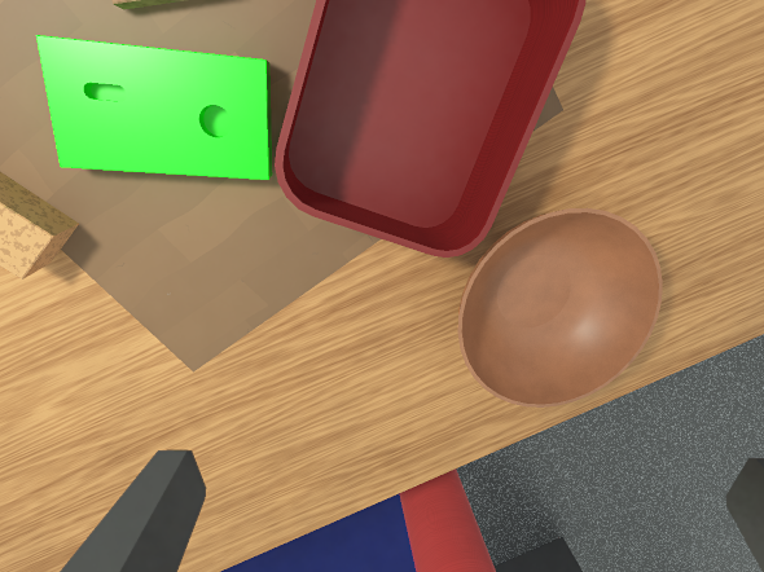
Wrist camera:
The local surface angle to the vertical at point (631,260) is 27°.
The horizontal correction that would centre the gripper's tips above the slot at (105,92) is 6.4 inches.
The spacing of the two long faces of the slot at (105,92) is 0.4 inches.
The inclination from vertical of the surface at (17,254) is 90°.
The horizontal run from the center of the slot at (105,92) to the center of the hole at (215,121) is 2.4 inches.
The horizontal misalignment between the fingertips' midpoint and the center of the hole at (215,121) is 4.1 inches.
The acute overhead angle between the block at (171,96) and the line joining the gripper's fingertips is 5°.
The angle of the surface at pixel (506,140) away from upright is 0°.
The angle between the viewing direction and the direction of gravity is 21°.
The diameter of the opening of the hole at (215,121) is 0.7 inches.
